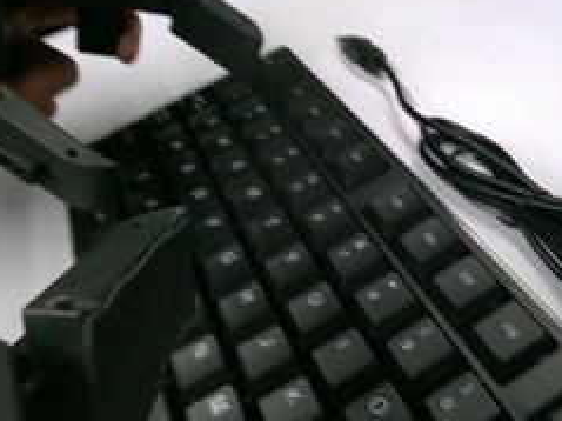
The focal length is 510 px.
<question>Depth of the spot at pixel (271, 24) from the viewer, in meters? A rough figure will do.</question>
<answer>approximately 0.33 meters</answer>
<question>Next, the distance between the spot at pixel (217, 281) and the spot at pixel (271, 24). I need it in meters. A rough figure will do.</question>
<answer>approximately 0.21 meters</answer>
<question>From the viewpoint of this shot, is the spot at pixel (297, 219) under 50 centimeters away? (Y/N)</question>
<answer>Y</answer>
